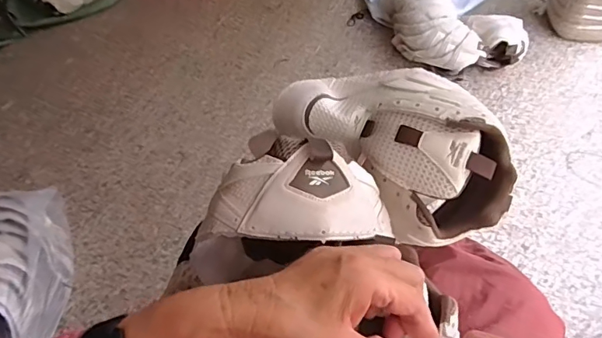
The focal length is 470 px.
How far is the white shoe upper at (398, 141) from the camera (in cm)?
42.2
